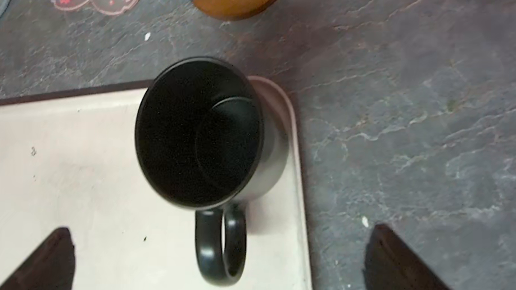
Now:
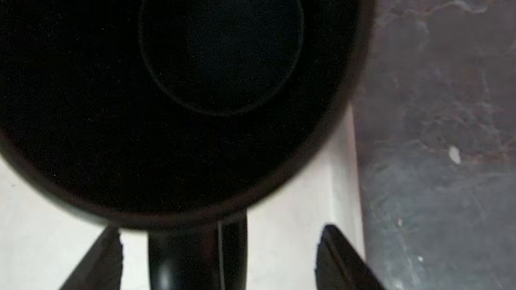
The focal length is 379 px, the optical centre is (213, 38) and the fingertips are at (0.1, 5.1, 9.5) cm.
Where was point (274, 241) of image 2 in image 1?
[265, 271]
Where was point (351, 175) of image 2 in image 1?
[303, 228]
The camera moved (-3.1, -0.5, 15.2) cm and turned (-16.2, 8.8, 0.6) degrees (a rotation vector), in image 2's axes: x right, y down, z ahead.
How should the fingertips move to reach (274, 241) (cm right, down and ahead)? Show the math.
In image 1: (265, 271)
Lens distortion: small, but non-square pixels can throw off triangulation
Depth ≈ 15.4 cm
Right of the camera ≈ 2.5 cm
Down from the camera ≈ 7.7 cm
Offset = (right, down, depth) - fingertips = (2.5, 7.7, 15.4) - (0.1, 5.1, 9.5) = (2.4, 2.6, 5.9) cm
Between the fingers? no
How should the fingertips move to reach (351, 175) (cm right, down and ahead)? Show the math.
In image 1: (303, 228)
Lens distortion: small
With the camera's turn undone = (303, 228) rotated by (16.2, -8.8, -0.6) degrees = (239, 104)
Shift in x = 239 - 351 = -112 px
Pixels from centre = 239 - 213 = 26 px
Depth = (focal length · move right - pixels from centre · move ahead) / shift = (379 · (-3.1) - 26 · 15.2) / (-112) = (-1174.9 - 395.2) / (-112) = -1570.1 / (-112) = 14.0 cm
Right of the camera ≈ 5.1 cm
Down from the camera ≈ 4.7 cm
Offset = (right, down, depth) - fingertips = (5.1, 4.7, 14.0) - (0.1, 5.1, 9.5) = (5.0, -0.4, 4.5) cm
Between the fingers? no
